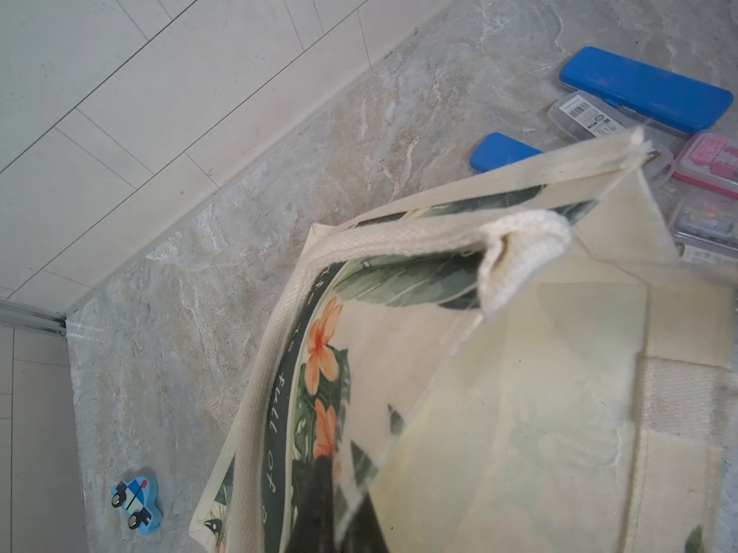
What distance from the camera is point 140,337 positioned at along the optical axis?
449 mm

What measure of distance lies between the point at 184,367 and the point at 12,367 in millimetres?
307

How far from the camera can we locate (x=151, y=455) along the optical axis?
1.238 ft

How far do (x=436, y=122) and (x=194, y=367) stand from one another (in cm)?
46.7

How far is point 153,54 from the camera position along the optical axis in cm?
37.2

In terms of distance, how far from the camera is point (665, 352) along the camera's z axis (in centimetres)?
25.1

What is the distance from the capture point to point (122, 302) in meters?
0.484

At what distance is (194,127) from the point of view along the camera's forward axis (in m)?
0.451

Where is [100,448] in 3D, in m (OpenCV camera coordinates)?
(-0.387, 0.232, 0.399)

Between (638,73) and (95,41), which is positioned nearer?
(95,41)

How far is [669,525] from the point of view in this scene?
0.228 meters

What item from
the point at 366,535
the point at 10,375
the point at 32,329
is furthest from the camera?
the point at 32,329

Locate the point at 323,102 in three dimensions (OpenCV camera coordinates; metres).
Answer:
(-0.080, -0.272, 0.525)

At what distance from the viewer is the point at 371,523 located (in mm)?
65

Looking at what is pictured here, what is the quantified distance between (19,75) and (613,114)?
0.670 meters

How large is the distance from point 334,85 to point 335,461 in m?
0.563

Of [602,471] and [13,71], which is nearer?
[602,471]

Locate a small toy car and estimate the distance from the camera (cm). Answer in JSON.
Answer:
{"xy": [136, 498], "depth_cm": 34.3}
